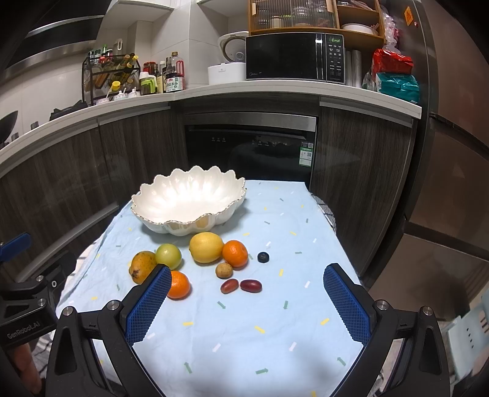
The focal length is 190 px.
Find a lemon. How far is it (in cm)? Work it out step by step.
Pixel: (206, 246)
Edge pixels: (191, 254), (222, 240)
Apparent size = sqrt((222 - 191)^2 + (254 - 240)^2) = 34 px
True size: about 5.8 cm
Distance = focal length * true size / apparent size = 190 * 5.8 / 34 = 32.4 cm
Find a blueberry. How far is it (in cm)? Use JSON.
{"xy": [263, 256], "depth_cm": 32.0}
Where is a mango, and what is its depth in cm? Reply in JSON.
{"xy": [142, 266], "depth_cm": 25.7}
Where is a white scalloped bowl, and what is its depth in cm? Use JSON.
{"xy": [186, 202], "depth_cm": 49.5}
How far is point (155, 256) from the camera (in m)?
0.288
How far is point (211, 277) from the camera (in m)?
0.293
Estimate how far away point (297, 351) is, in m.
0.179
